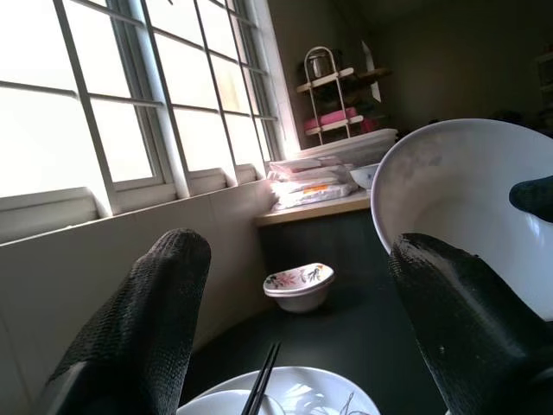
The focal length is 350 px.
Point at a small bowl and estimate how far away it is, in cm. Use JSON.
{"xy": [304, 278], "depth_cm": 71.4}
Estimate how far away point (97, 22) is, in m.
0.642
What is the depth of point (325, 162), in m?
0.869
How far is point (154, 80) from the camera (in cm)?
72.2
